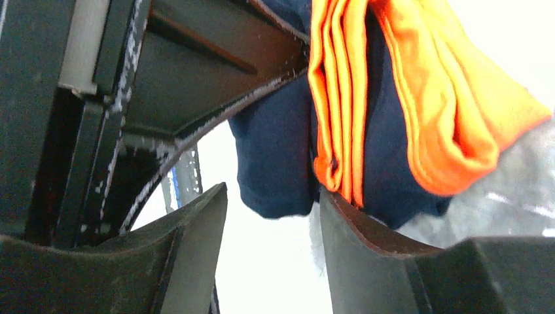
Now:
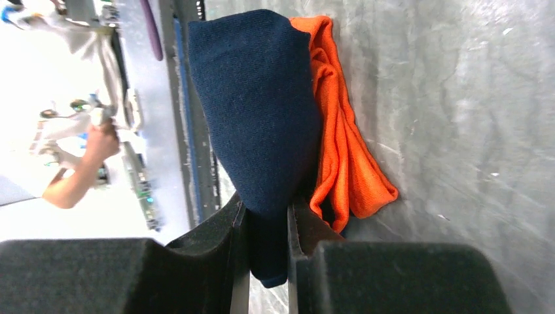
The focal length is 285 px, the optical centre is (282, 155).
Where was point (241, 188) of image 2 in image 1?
moved
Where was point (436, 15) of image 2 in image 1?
out of view
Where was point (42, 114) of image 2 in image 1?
out of view
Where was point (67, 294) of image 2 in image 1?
on the gripper
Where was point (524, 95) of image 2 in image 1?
out of view
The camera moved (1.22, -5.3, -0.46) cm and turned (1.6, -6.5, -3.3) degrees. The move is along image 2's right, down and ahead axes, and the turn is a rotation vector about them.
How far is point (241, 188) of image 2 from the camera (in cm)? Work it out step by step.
Same point in image 1: it moved, so can't triangulate
Depth by eye ≈ 10.9 cm
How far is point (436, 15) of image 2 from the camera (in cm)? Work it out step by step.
Same point in image 1: out of view, so can't triangulate
Depth by eye ≈ 8.5 cm
